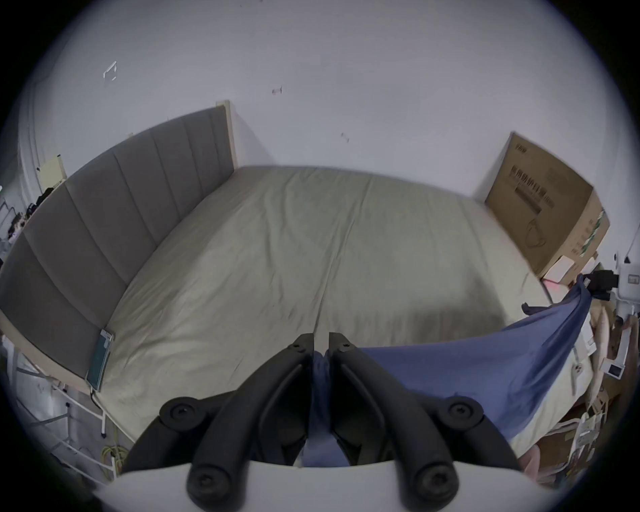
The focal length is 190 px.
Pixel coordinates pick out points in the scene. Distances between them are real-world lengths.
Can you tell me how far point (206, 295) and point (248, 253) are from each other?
152 millimetres

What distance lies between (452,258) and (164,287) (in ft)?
2.679

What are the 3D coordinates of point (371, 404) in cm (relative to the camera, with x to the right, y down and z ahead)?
(1.8, 5.2, 5.2)

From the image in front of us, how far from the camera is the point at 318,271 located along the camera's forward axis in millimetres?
444

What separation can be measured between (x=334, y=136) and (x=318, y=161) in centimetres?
15.5

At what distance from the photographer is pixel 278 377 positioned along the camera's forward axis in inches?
2.65

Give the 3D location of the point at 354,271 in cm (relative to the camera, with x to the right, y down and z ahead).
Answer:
(8.2, 3.7, 44.9)

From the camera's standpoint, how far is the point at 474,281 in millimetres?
438

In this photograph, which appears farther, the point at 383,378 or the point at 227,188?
the point at 227,188

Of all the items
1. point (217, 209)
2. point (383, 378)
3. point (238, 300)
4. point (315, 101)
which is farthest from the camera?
point (315, 101)

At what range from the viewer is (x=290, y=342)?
1.067 ft

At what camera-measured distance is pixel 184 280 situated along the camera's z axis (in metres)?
0.399

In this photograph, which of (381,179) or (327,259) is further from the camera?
(381,179)

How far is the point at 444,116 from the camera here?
2.059 feet

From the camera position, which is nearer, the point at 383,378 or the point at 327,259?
the point at 383,378

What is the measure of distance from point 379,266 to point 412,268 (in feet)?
0.305

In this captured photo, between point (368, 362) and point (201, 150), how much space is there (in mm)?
864

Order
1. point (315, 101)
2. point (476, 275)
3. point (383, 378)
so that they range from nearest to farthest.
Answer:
point (383, 378) → point (476, 275) → point (315, 101)

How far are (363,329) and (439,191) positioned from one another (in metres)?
0.882

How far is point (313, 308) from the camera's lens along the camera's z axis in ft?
1.237

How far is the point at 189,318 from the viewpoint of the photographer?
1.093ft

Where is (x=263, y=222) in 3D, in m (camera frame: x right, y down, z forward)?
(-0.171, -0.102, 0.563)

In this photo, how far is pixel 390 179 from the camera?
0.865 m
